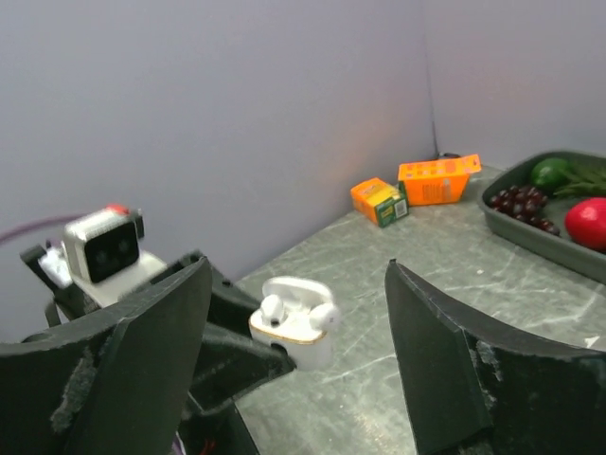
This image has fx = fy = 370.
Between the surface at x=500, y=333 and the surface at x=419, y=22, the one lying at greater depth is the surface at x=419, y=22.
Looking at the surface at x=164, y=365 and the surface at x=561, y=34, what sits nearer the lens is the surface at x=164, y=365.
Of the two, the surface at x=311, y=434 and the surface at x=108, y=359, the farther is the surface at x=311, y=434.
